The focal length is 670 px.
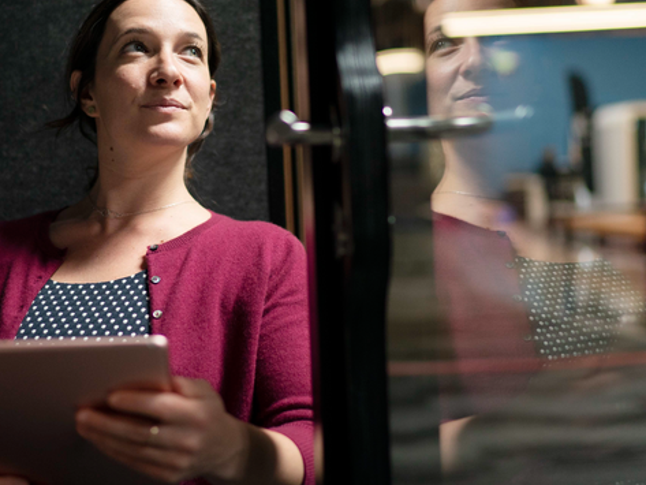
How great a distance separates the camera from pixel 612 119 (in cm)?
439

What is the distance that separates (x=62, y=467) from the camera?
0.57 meters

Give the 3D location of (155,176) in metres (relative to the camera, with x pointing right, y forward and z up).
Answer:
(-0.26, 0.99, 0.10)

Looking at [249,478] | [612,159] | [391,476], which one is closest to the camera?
[391,476]

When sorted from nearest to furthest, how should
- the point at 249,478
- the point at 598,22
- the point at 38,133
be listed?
the point at 249,478
the point at 38,133
the point at 598,22

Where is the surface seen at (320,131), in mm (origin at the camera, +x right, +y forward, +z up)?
(-3, 472, 78)

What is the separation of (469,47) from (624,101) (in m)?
6.00

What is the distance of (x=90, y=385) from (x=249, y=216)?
83cm

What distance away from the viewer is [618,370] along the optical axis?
1200mm

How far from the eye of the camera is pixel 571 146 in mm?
2128

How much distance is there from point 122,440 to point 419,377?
32 centimetres

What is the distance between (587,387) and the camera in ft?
3.47

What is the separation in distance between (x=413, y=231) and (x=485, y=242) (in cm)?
20

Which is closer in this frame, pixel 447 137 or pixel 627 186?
pixel 447 137

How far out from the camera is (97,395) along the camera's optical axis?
50 centimetres

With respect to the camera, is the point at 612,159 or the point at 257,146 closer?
the point at 257,146

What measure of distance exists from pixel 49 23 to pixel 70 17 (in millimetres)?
42

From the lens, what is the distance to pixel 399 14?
0.76 metres

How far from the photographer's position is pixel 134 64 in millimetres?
935

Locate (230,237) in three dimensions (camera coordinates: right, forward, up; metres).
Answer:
(-0.13, 0.94, 0.01)

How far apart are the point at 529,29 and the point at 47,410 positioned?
1.01 m

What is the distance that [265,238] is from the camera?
3.11ft

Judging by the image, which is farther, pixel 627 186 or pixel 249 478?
pixel 627 186
